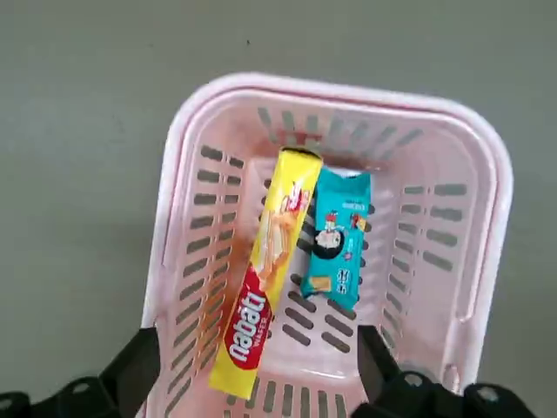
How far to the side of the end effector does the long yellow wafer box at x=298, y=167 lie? Right: 22 mm
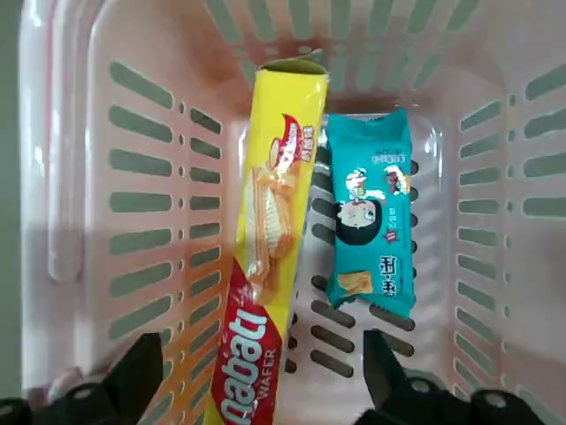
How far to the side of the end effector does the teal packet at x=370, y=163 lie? Right: 60 mm
